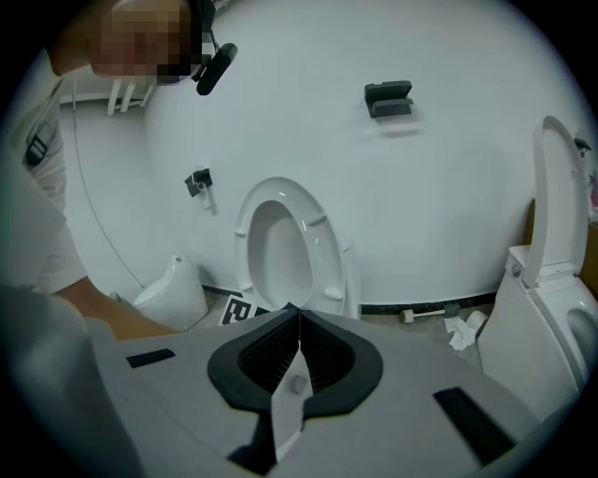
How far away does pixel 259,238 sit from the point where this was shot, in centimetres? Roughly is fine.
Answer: About 43 centimetres
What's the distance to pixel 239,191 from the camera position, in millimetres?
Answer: About 753 millimetres
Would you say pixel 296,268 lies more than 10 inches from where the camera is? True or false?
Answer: True
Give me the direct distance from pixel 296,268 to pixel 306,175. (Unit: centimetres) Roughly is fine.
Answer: About 41 centimetres
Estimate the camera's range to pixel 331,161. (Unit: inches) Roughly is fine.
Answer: About 21 inches
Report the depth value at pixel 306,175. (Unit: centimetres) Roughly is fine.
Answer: About 59 centimetres
